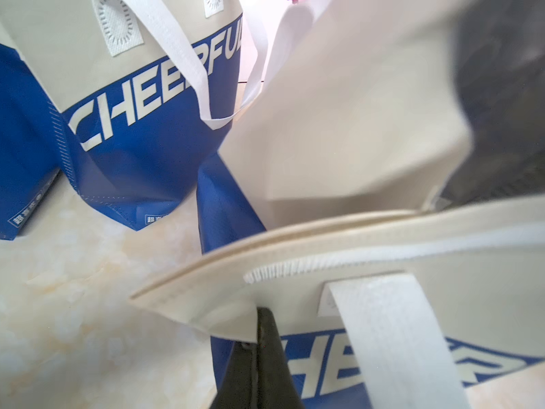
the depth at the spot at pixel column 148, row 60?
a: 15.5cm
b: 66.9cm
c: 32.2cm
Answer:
a: 15.5cm
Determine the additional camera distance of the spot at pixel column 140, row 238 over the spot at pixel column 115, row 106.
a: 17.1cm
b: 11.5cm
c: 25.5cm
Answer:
b: 11.5cm
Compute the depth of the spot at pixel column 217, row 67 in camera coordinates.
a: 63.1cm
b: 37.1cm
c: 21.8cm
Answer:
c: 21.8cm
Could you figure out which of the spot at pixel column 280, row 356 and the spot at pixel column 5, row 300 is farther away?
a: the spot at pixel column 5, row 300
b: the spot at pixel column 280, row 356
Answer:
a: the spot at pixel column 5, row 300
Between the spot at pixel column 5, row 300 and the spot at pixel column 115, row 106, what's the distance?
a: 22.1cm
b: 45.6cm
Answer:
a: 22.1cm
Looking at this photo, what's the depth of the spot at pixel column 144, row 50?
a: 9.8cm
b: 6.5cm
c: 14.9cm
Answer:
c: 14.9cm
